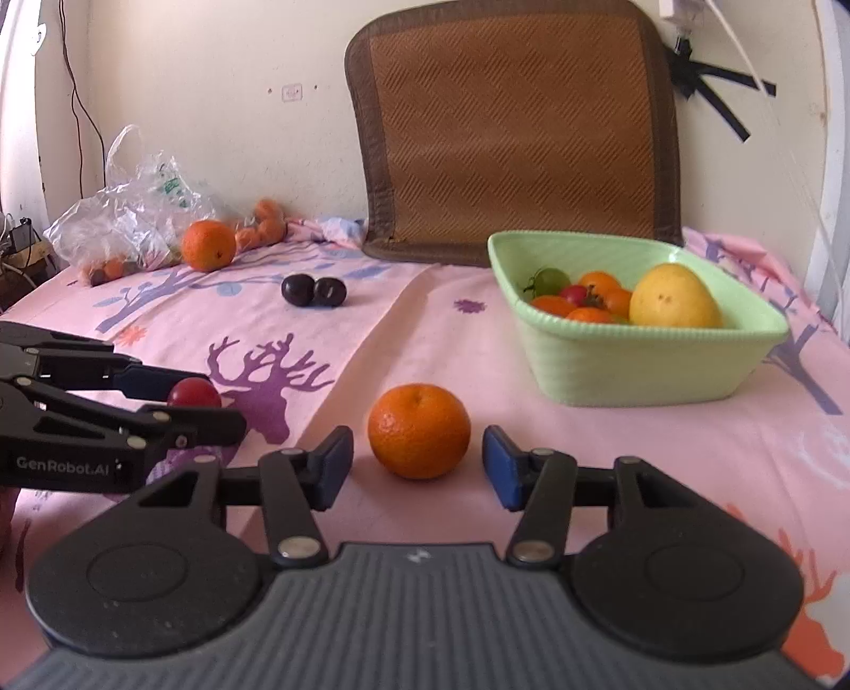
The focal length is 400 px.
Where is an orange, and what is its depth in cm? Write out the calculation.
Position in the image: (420, 430)
Edges: (367, 431), (470, 431)
Apparent size = 470 − 367 = 103 px
True size ≈ 4.0 cm
Distance from the camera = focal length × true size / apparent size = 400 × 4.0 / 103 = 15.5 cm
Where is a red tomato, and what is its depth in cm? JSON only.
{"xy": [193, 391], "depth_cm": 17.0}
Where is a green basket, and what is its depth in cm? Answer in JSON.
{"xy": [583, 365], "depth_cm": 16.4}
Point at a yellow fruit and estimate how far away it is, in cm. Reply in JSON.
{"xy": [671, 298], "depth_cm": 17.5}
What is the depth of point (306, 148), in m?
0.494
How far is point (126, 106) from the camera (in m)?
0.521
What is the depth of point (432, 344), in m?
0.247
